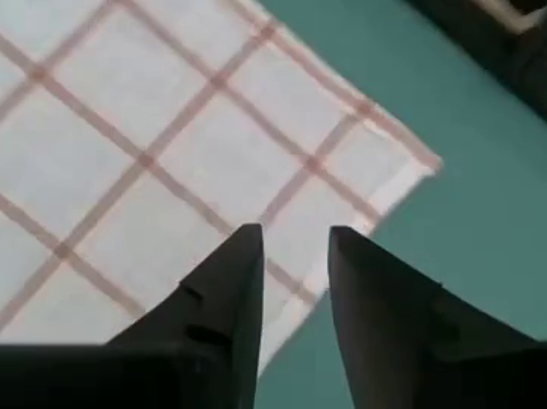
### how far till the fingertips are even with the cloth at (46, 108)
0.138m.

### How far is the cloth at (46, 108) laterally from where the fingertips are?
0.110m to the left.

